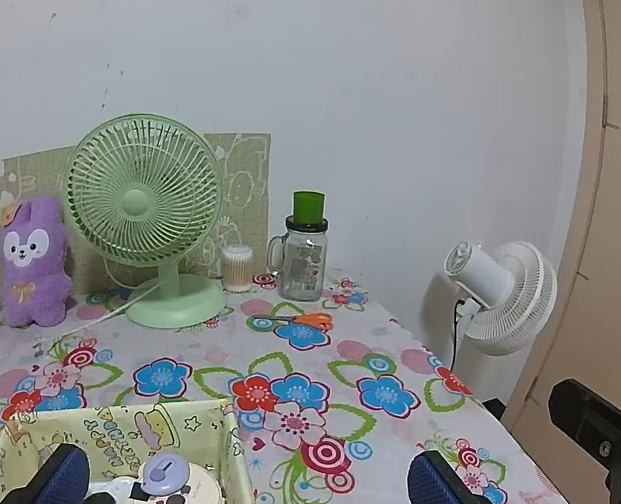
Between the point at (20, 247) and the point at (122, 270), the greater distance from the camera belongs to the point at (122, 270).
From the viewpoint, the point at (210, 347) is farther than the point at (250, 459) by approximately 18 cm.
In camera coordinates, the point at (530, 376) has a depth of 126 cm.
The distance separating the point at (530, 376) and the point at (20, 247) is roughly 160 cm.
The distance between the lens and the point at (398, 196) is 86 cm.
